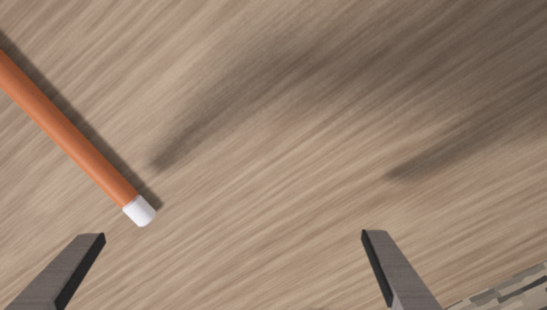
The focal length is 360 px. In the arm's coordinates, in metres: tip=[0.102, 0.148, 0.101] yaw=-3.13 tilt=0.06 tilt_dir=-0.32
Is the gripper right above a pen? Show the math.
Pen: at (72, 141)
Where the gripper would land: (243, 196)
Offset right in the picture ~ -0.060 m
Offset up in the picture ~ 0.026 m
Picture right, in the arm's axes = (cos(yaw), sin(yaw)) = (cos(-3.13), sin(-3.13)) = (-1.000, -0.012)
Picture up, in the arm's axes = (-sin(yaw), cos(yaw)) = (0.012, -1.000)
Move = offset right * picture right + offset up * picture up = -0.060 * (-1.000, -0.012) + 0.026 * (0.012, -1.000) = (0.060, -0.025) m
New position = tip + move = (0.102, 0.148) + (0.060, -0.025) = (0.162, 0.123) m
Length of the move = sqrt(0.060**2 + (-0.025)**2) = 0.065 m
Lined up (within 0.02 m)? 0.065 >= 0.02, so no
